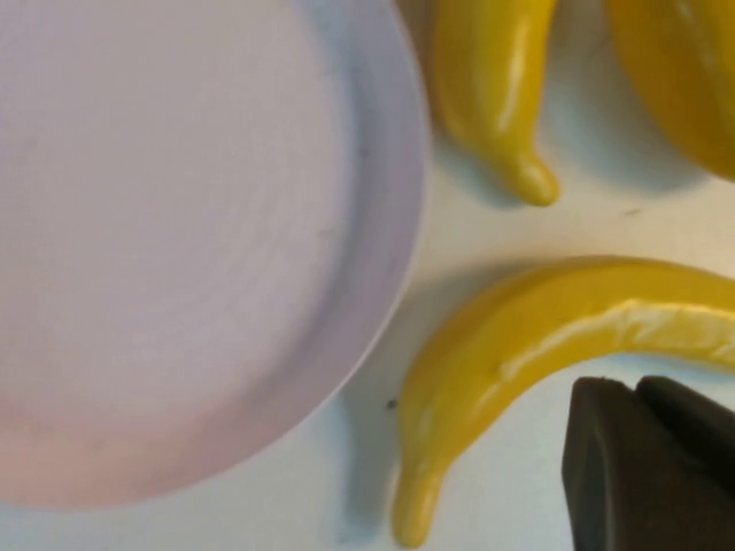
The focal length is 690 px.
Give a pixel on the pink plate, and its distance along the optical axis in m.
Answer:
(378,230), 0.226 m

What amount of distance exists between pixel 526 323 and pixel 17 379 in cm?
14.9

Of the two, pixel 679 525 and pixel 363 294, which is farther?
pixel 363 294

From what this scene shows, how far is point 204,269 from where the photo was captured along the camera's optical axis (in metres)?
0.219

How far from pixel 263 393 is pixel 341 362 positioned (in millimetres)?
27

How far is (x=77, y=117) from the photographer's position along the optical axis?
8.25 inches

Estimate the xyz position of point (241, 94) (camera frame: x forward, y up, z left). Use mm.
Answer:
(223, 61, 39)

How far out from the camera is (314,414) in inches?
8.30

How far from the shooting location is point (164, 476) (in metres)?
0.204

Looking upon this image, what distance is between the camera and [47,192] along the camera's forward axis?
0.207 meters

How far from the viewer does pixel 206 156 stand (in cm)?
21.9

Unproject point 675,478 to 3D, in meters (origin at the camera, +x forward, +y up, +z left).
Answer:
(0.081, -0.022, -0.036)

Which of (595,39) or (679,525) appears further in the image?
(595,39)

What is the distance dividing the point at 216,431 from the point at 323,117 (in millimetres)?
106

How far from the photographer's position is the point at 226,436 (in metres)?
0.212

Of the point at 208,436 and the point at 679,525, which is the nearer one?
the point at 679,525

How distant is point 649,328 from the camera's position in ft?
0.700

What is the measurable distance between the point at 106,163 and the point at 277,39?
67 mm
